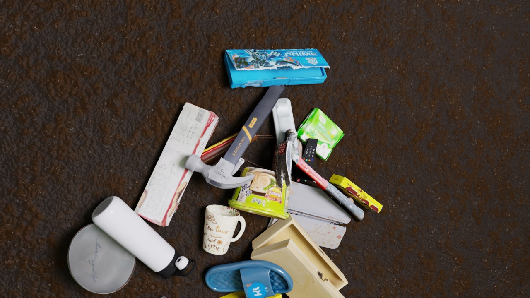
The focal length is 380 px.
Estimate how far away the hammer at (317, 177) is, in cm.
92.5
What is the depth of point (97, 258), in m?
0.770
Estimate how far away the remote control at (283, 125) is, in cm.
93.3
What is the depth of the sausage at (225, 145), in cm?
89.3
